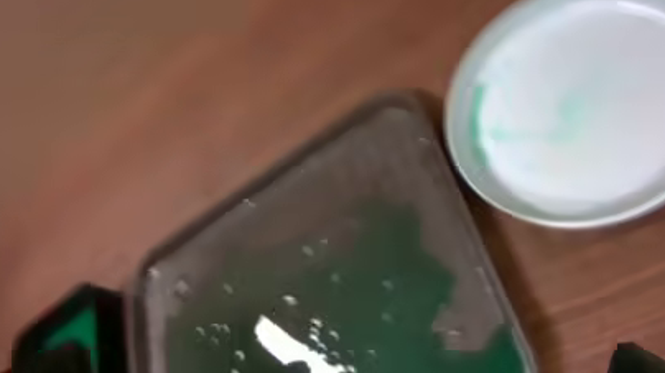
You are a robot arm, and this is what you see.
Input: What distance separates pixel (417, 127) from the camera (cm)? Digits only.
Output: 46.0
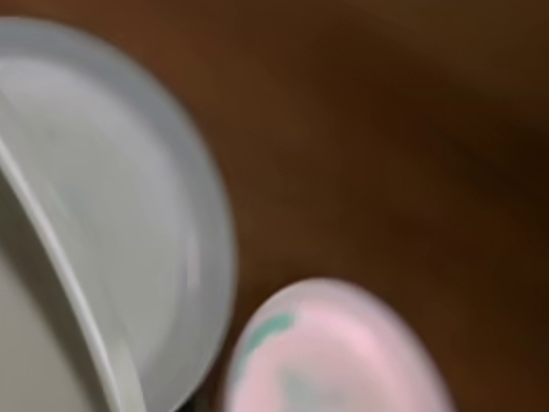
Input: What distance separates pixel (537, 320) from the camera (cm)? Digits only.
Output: 64.2
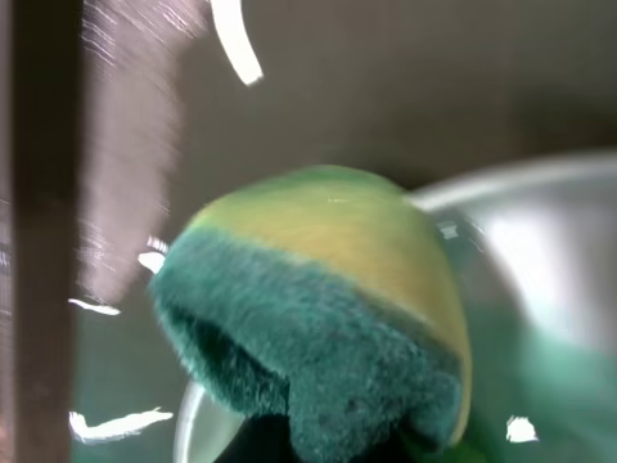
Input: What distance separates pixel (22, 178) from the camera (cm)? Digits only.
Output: 11.3
